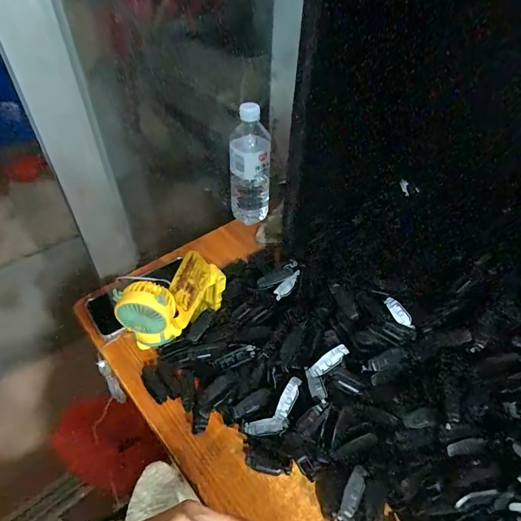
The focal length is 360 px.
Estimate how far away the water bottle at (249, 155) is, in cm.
62.9
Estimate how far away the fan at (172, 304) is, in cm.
46.5
